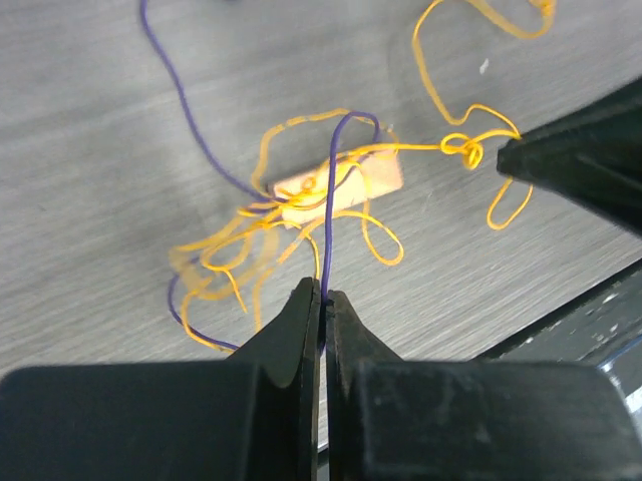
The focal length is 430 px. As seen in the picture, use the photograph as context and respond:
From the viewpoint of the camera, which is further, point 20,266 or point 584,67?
point 584,67

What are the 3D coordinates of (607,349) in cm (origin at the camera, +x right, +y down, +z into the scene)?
(24.3, 9.2, 35.7)

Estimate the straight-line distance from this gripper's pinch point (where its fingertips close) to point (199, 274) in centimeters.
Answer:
10.7

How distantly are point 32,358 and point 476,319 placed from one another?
0.878 feet

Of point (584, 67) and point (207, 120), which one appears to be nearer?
point (207, 120)

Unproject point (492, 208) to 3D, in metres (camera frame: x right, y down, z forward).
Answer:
(0.119, -0.022, 0.296)

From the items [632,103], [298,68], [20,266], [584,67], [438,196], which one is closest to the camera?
[632,103]

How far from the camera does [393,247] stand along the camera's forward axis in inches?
10.76

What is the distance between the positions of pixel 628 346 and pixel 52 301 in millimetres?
431

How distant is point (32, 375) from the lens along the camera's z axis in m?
0.034

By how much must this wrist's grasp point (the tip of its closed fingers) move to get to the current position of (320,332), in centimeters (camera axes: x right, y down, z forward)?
(-0.1, 0.3, -4.5)

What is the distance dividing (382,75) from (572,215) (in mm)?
188

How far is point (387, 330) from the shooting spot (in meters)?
0.280

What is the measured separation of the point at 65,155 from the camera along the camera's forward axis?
0.672 ft

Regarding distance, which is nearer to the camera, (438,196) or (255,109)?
(255,109)

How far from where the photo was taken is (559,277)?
32.8 cm

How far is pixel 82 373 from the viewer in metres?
0.034

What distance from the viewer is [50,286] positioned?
21.0 cm

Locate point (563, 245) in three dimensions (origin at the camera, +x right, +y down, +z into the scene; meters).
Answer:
(0.186, 0.003, 0.325)

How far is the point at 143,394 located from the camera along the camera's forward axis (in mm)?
33

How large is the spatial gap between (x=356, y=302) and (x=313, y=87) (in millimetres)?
129

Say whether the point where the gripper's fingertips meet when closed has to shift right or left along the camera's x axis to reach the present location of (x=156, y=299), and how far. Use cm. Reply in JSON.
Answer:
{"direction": "left", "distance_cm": 8.6}

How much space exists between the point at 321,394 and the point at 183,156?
0.172 m

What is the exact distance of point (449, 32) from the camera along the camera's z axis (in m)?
0.266

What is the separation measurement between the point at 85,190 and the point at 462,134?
21.8cm

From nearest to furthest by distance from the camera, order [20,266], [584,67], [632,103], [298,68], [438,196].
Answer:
[632,103], [20,266], [298,68], [438,196], [584,67]

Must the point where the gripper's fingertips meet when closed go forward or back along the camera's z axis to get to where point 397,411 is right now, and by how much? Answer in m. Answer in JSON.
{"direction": "back", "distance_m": 0.118}
